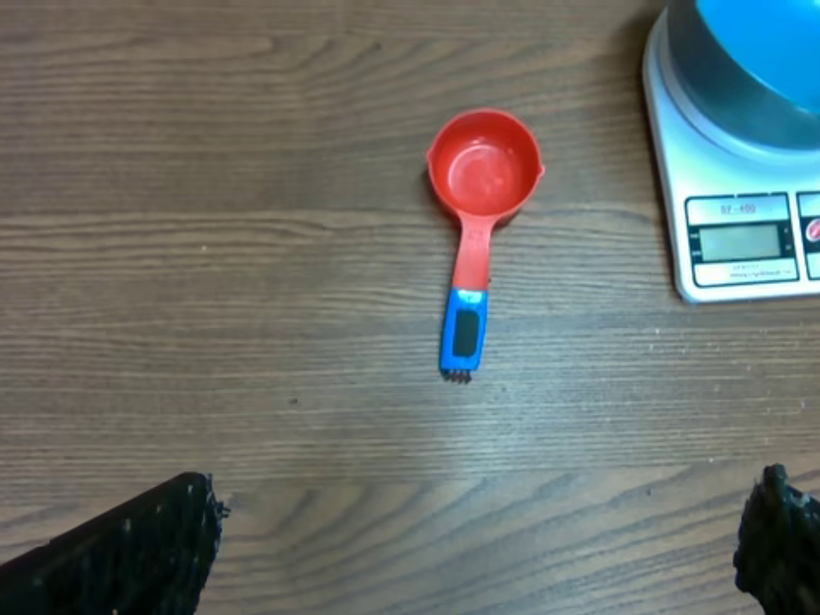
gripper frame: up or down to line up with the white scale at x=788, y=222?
Down

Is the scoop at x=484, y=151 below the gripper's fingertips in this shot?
Nope

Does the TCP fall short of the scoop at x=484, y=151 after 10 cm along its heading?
Yep

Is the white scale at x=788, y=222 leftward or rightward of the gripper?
Right

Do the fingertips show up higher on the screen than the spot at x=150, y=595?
Yep

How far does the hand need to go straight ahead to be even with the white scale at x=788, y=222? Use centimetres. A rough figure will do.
26 cm

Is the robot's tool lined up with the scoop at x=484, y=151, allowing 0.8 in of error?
Yep

